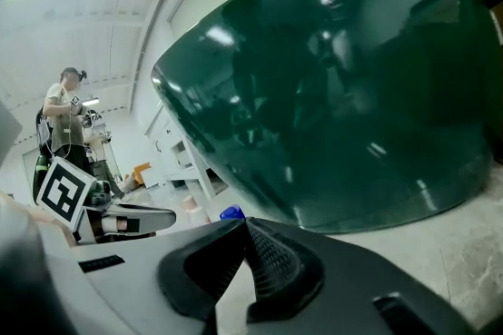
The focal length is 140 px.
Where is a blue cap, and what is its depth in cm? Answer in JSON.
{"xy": [232, 213], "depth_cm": 26.3}
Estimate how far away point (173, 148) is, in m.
1.022
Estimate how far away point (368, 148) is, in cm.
17.2
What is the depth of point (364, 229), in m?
0.235
